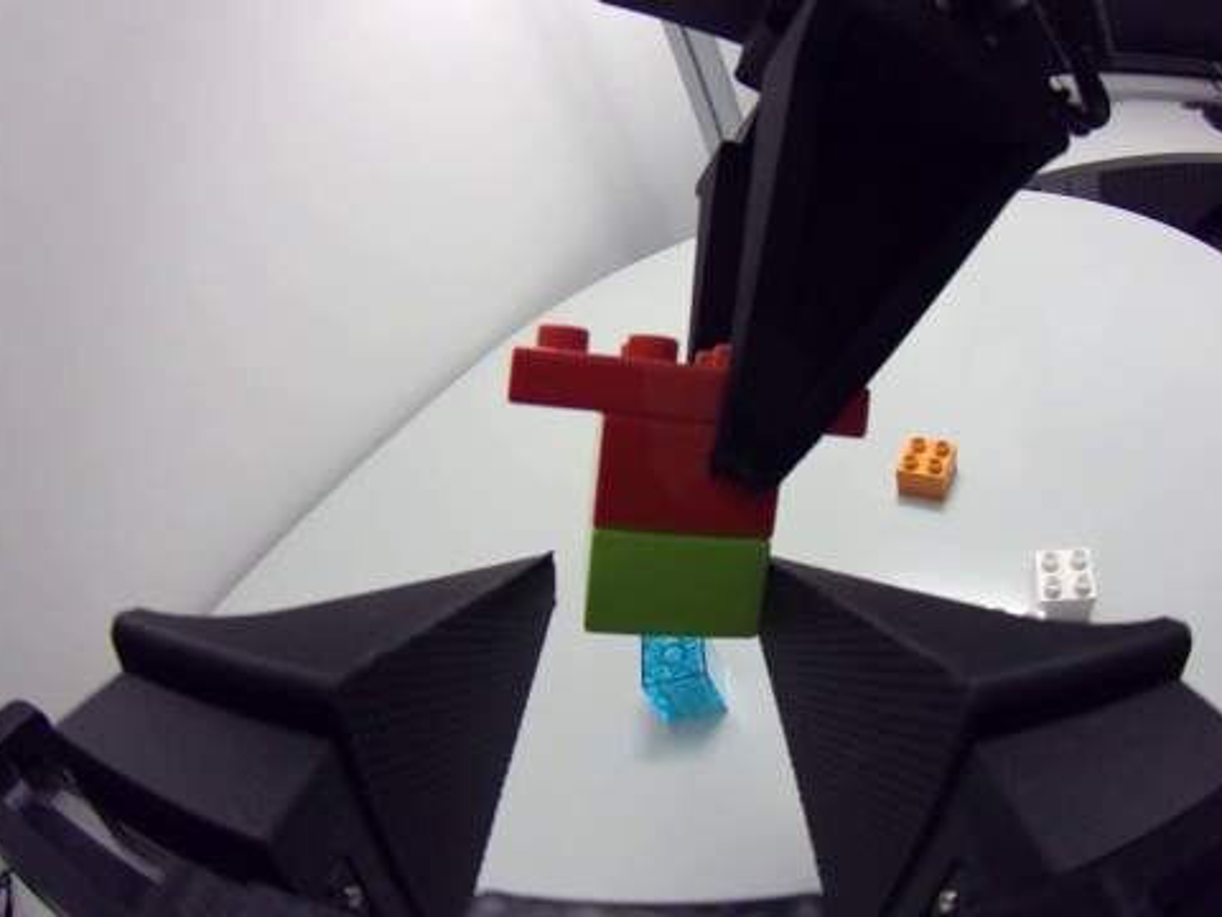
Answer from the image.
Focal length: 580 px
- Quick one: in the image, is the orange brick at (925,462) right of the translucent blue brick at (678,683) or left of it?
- right
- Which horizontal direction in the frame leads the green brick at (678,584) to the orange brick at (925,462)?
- right
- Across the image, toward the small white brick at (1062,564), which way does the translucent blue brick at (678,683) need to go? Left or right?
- right
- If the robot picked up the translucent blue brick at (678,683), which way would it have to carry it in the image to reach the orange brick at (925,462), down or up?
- up
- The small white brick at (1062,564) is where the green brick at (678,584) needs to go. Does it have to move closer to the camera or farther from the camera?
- farther
